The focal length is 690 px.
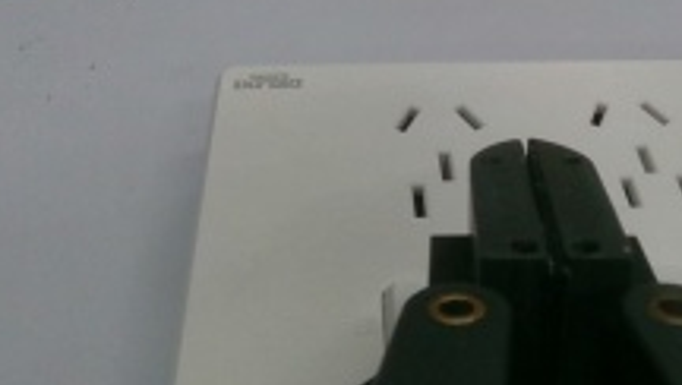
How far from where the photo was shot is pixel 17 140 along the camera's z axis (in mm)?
185

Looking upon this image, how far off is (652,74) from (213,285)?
0.11 metres

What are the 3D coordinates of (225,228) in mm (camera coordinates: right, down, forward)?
(-21, 7, 135)

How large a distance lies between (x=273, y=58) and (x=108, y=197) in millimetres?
62

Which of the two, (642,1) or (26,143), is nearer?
(26,143)

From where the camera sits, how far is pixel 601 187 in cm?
9.1

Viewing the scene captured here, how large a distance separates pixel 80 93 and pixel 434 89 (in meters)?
0.10

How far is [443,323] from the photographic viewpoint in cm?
7.1

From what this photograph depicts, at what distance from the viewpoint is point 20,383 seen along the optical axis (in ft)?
0.47

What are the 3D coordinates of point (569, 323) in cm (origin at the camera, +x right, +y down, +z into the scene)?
(2.7, 1.5, 7.7)

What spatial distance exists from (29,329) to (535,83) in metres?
0.12

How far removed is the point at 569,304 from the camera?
0.08 m

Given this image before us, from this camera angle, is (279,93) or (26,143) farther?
(26,143)

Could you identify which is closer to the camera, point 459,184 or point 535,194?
point 535,194

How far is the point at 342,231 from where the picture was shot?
132mm

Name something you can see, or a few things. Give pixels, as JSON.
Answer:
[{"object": "white power strip", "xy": [639, 222]}]

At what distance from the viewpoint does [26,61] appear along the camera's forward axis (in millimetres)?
205

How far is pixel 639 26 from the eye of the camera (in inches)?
8.37
